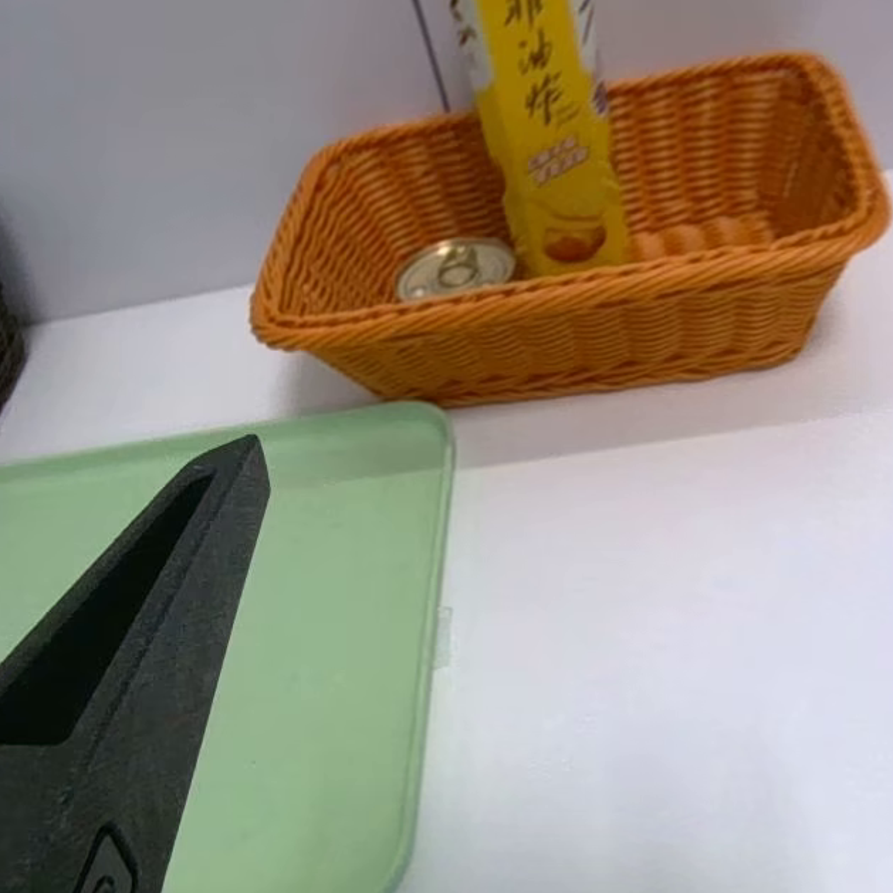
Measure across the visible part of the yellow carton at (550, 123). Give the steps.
Real size: about 5.6 cm
Edges: (485, 133), (605, 115)
Apparent size = sqrt((605 - 485)^2 + (133 - 115)^2) = 121 px
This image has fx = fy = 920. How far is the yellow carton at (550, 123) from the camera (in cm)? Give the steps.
Distance = focal length * real size / apparent size = 920 * 5.6 / 121 = 42.6 cm
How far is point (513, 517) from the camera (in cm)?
42.9
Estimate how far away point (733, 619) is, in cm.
36.7
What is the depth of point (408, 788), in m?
0.34
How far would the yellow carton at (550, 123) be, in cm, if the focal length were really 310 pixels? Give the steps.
Distance = focal length * real size / apparent size = 310 * 5.6 / 121 = 14.3 cm
